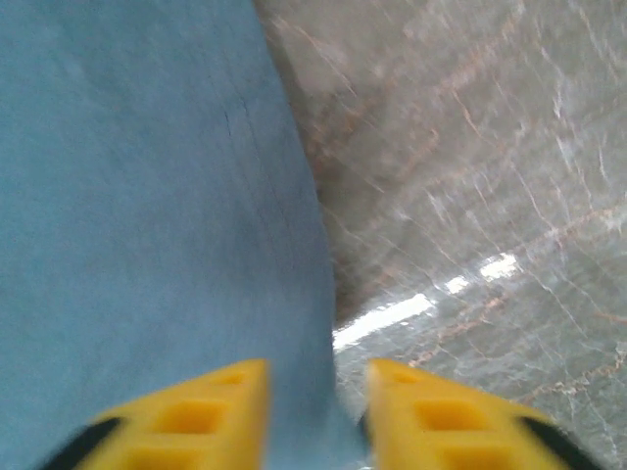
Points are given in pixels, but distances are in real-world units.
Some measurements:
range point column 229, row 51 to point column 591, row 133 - 12.7 cm
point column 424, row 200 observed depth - 14.2 cm
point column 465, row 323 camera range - 15.5 cm
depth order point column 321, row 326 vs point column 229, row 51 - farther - Point column 321, row 326
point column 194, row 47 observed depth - 12.8 cm
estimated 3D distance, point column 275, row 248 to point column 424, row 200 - 5.8 cm
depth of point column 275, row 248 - 14.5 cm
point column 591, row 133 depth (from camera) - 13.2 cm
